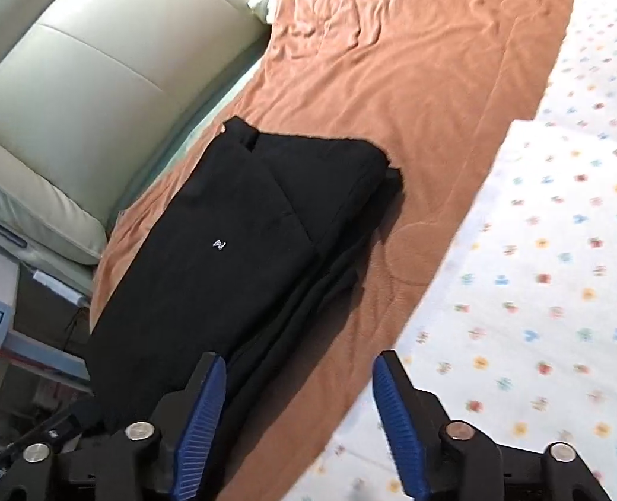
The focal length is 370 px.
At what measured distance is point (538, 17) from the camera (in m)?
0.301

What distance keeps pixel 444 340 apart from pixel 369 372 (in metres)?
0.051

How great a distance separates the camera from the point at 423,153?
28.8 centimetres

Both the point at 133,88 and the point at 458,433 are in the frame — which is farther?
the point at 133,88

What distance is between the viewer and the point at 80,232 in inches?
20.72

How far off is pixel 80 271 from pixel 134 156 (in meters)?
0.224

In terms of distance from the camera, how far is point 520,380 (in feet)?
0.530

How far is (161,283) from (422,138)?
264 millimetres

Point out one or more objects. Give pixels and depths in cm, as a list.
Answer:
- white patterned bedsheet (588, 275): 16.5 cm
- cream padded headboard (83, 56): 47.0 cm
- orange blanket (410, 67): 36.8 cm

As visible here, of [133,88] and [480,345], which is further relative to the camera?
[133,88]

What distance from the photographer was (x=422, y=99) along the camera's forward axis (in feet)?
1.071

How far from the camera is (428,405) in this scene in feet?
0.287

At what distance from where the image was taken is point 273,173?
0.297 meters

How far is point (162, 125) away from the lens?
1.957ft

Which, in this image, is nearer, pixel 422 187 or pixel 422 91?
pixel 422 187

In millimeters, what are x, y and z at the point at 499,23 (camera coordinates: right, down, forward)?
(231, -275, 332)

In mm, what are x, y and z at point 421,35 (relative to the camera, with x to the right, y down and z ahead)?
(145, -275, 393)

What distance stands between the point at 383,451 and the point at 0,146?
0.692 metres
